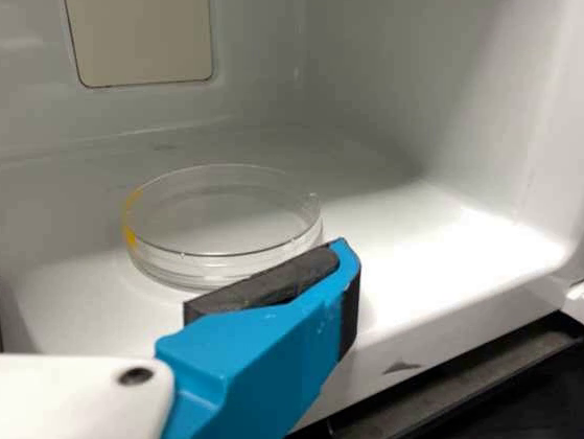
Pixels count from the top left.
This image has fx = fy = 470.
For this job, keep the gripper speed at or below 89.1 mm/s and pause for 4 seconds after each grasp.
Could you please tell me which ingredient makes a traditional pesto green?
Basil

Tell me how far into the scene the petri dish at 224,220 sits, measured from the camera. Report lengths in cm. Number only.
25.9

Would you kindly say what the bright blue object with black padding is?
It is a finger of the gripper.

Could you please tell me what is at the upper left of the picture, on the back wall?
It is a flat beige panel with rounded corners.

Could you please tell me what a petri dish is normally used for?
Growing cultures of microorganisms or cells

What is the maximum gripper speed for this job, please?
89.1 mm/s

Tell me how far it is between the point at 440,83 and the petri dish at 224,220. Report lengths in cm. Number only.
15.6

